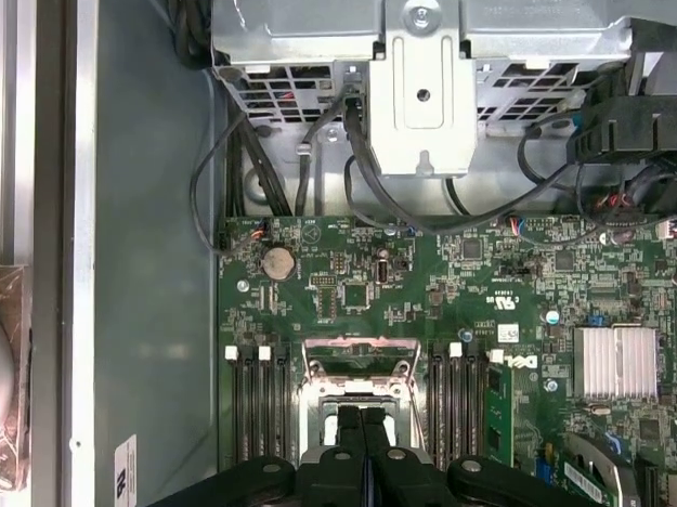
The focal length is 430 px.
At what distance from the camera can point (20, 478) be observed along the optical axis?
11.48 inches

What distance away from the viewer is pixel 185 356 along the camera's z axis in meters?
0.228

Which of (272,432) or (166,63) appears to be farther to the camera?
(272,432)

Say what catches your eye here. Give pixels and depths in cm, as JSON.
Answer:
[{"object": "silver cpu cover", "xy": [361, 387], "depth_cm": 26.6}]

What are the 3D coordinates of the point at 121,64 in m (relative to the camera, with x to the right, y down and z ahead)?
(-0.081, -0.071, 0.159)

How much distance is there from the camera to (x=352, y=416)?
14.4 centimetres

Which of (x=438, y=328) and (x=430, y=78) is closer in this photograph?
(x=430, y=78)

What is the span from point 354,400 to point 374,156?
15.4 centimetres

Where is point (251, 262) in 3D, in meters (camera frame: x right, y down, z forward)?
(-0.056, 0.006, 0.277)

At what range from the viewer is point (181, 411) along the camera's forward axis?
0.222m

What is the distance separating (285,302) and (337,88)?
0.132 m

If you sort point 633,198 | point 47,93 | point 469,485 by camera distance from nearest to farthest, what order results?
point 469,485, point 47,93, point 633,198

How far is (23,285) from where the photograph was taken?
0.293 m

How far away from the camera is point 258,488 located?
0.314ft

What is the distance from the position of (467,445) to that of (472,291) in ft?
0.315

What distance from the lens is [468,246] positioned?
274 millimetres

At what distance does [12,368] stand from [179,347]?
164 millimetres

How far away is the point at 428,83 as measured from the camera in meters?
0.195
